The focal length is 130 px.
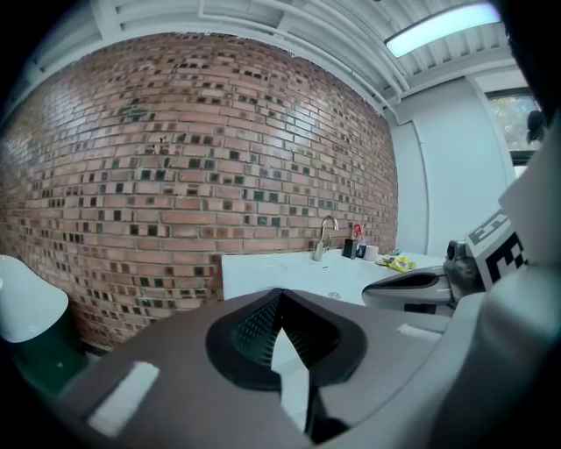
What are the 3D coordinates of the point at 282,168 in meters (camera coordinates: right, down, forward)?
(0.013, -0.293, 0.673)

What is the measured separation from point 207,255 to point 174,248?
0.149m

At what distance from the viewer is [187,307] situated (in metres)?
0.506

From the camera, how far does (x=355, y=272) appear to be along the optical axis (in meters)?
0.600

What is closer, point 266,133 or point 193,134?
point 193,134

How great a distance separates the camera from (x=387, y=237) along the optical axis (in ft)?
3.999

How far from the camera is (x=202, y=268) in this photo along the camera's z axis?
0.539 metres

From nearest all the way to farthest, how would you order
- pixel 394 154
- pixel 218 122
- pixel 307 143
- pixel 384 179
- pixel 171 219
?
pixel 171 219 < pixel 218 122 < pixel 307 143 < pixel 384 179 < pixel 394 154

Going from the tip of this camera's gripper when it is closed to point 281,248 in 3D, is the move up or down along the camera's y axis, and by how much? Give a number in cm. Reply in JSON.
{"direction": "down", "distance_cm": 7.9}

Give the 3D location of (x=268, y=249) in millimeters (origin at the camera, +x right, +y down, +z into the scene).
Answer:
(-59, 132, 667)

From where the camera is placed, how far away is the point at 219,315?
0.064m

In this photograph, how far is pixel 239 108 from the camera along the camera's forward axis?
554 millimetres

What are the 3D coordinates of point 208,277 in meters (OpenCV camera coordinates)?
(-0.337, 0.252, 0.549)

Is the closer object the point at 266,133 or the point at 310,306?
the point at 310,306

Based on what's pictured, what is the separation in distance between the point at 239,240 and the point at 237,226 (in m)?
0.067

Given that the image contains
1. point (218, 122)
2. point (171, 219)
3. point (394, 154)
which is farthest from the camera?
point (394, 154)

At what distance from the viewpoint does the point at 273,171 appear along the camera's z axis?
65.1 cm

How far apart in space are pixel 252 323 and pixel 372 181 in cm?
137.9

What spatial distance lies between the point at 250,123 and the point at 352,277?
0.922 m

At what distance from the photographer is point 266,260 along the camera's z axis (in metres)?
0.625

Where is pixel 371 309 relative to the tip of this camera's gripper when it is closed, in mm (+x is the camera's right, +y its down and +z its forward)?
(49, 0, -45)

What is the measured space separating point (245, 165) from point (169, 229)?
45.3 cm

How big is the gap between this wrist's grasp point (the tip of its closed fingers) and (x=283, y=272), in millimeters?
486

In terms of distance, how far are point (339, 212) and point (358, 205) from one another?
23.0cm

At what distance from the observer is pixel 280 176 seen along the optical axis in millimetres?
669

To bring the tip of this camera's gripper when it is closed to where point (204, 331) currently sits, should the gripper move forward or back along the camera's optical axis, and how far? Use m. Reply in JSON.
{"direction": "back", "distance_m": 0.062}

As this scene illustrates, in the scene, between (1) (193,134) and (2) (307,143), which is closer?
(1) (193,134)
